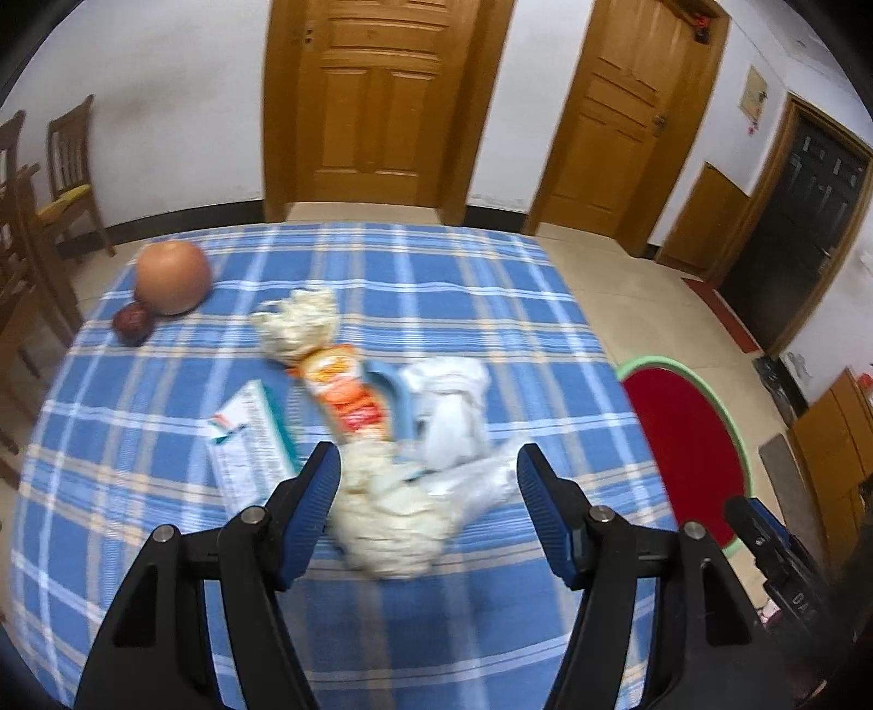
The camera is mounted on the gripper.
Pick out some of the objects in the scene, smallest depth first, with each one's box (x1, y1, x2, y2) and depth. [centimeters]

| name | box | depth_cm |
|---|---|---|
| clear plastic bag | [415, 438, 526, 531] | 16.1 |
| crumpled white cloth | [400, 356, 490, 471] | 19.1 |
| crumpled white cloth | [249, 288, 340, 366] | 19.8 |
| orange snack packet | [289, 344, 390, 442] | 20.4 |

